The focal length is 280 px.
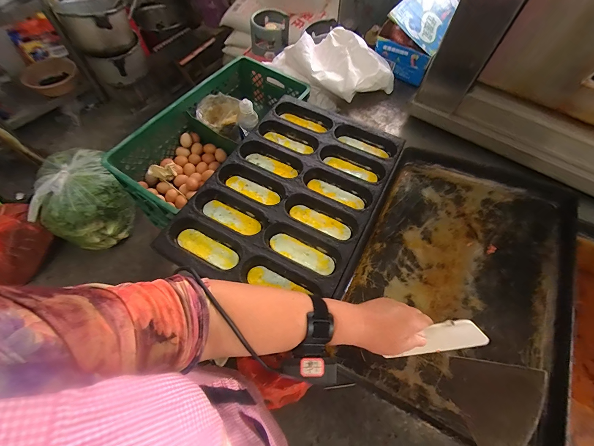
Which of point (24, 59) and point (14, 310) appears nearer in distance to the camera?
point (14, 310)

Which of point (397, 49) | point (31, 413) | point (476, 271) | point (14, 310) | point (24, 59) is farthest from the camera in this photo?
point (24, 59)

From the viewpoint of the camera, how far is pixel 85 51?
151.0cm

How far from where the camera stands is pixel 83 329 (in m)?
0.203

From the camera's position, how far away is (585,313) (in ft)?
1.974

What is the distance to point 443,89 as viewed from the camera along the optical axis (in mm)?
821

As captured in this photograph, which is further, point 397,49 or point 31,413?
point 397,49

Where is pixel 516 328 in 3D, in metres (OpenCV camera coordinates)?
(0.427, 0.204, 0.543)

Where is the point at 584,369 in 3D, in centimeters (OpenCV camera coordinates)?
(58.4, 29.7, 56.6)

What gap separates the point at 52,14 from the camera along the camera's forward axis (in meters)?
1.288

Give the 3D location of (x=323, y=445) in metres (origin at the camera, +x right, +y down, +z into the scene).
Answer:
(0.104, 0.858, 1.078)

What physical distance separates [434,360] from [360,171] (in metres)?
0.485

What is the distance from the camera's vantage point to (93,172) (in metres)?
1.249

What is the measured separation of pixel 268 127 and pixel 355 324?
65.3 cm

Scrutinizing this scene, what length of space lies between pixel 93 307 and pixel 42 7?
1751 millimetres

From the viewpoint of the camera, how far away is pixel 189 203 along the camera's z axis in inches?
26.24

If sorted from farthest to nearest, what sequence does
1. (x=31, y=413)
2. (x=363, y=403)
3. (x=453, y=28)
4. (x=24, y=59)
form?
(x=24, y=59), (x=363, y=403), (x=453, y=28), (x=31, y=413)

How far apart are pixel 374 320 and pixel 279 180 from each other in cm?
44.9

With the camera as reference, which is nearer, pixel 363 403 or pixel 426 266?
pixel 426 266

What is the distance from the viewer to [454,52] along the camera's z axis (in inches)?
28.93

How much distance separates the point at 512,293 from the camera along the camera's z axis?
581 millimetres

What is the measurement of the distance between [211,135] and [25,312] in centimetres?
94.3

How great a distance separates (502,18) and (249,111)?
2.218 feet
